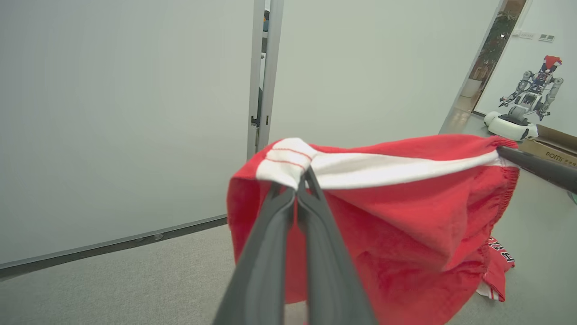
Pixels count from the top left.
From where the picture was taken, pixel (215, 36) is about 0.579 m away.
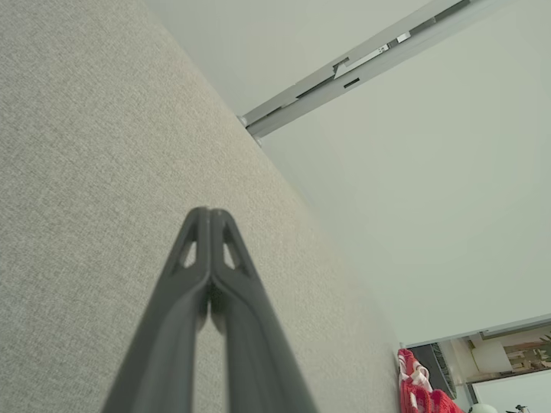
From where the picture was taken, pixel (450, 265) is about 1.219 m away.
